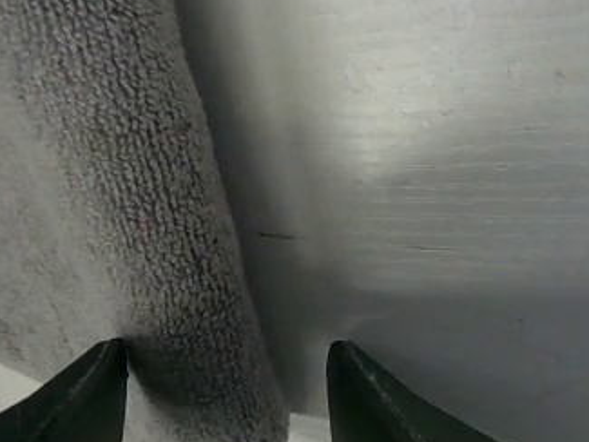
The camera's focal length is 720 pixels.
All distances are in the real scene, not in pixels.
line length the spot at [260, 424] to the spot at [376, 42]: 3.2 inches
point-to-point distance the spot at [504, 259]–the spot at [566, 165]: 0.8 inches
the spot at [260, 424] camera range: 6.0 inches
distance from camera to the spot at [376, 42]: 4.9 inches
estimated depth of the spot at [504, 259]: 5.0 inches
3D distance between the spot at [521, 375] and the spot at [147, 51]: 3.6 inches
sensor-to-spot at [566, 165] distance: 4.5 inches
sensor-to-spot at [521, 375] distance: 5.2 inches
